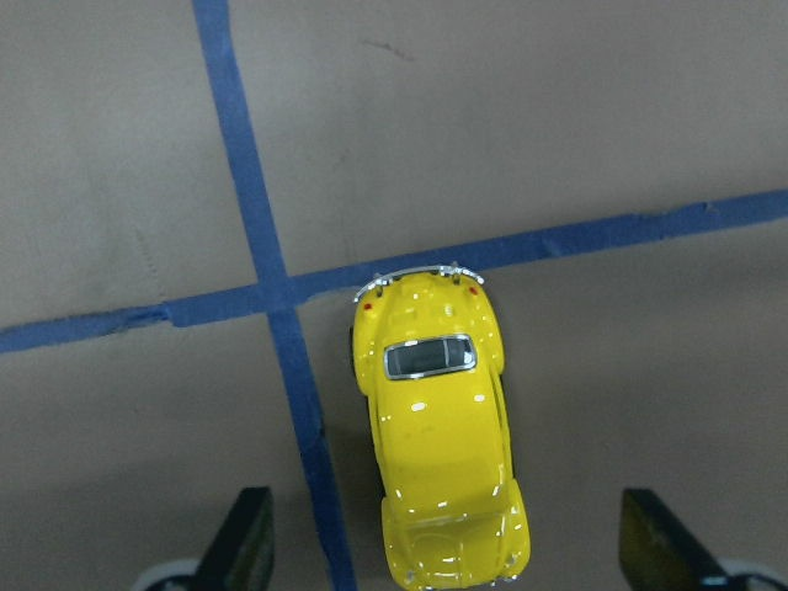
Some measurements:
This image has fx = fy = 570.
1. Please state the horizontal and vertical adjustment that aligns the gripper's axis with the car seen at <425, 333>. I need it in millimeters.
4 millimeters left, then 46 millimeters up.
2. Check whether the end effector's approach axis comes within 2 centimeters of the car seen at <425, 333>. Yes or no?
No.
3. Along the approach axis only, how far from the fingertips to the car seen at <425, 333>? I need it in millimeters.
Approx. 14 millimeters.
